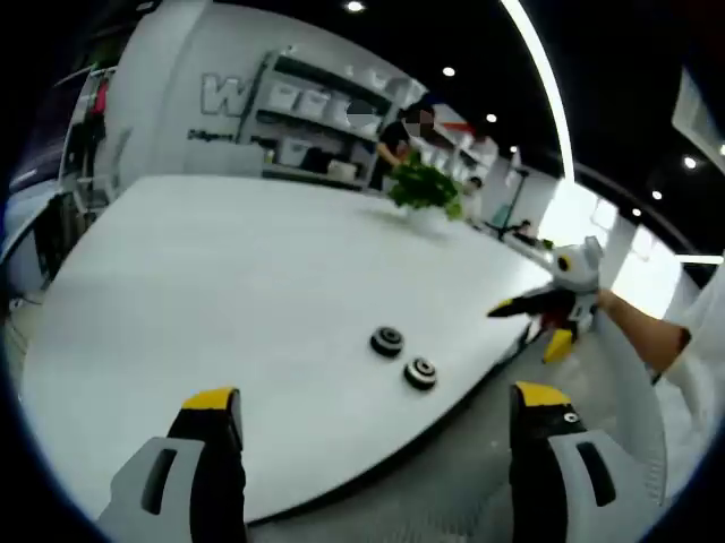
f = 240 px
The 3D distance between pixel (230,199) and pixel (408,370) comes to 71.6 cm.
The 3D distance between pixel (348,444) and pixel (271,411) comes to 7.5 cm.
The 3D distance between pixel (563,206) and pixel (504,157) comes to 164.8 cm.
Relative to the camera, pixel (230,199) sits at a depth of 64.4 cm.
